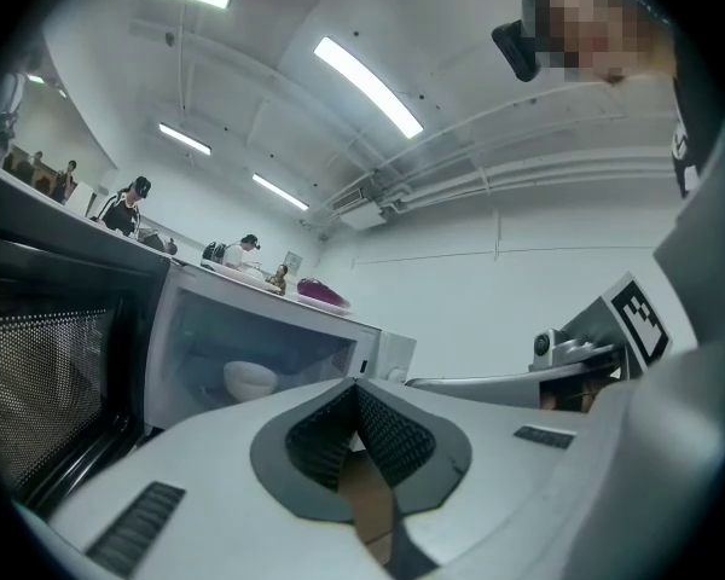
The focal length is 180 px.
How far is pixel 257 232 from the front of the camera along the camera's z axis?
12.364ft

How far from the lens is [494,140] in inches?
59.51

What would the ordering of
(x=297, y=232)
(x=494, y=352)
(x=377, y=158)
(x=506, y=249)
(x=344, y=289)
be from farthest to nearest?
(x=297, y=232) → (x=344, y=289) → (x=377, y=158) → (x=506, y=249) → (x=494, y=352)

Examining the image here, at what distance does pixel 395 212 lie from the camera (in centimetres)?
289.2

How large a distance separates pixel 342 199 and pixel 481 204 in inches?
88.06

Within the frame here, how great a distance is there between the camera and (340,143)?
7.096ft

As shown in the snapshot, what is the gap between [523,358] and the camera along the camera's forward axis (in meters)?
1.238

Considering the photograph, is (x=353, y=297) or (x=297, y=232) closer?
(x=353, y=297)

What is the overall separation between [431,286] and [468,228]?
35.23 inches

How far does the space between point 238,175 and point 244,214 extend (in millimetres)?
884

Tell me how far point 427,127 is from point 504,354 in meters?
2.647

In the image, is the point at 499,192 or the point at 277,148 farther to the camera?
the point at 277,148

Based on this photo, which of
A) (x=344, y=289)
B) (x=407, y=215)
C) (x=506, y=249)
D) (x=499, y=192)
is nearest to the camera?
(x=506, y=249)

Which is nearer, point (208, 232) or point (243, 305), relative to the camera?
point (243, 305)

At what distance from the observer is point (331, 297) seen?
348 millimetres

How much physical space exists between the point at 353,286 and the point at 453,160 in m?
2.546

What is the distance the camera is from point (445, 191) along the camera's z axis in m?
2.017

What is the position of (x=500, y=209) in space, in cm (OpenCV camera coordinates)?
(170.4, -97.7, 182.0)

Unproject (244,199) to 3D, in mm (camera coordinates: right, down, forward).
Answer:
(-2690, -2054, 3463)

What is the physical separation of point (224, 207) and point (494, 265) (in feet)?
16.177

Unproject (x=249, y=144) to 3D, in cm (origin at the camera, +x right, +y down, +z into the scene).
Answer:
(-207.2, -267.7, 246.4)

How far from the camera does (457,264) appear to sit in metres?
2.043

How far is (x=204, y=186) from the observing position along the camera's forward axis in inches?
111.76
